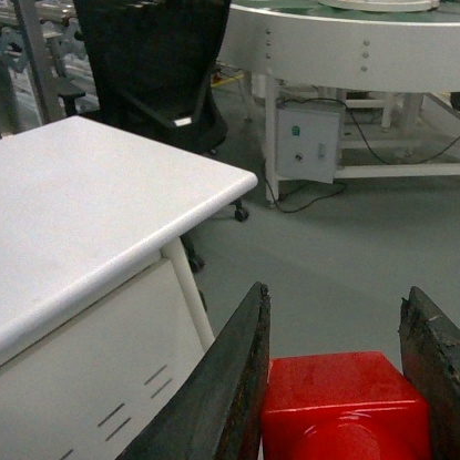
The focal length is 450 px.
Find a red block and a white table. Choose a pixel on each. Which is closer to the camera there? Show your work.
Red block: at (344, 408), depth ~ 7.7 cm
White table: at (51, 216), depth ~ 60.6 cm
Depths: 7.7 < 60.6
Answer: red block
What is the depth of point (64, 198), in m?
0.65
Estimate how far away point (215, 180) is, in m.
0.69
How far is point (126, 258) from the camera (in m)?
0.54
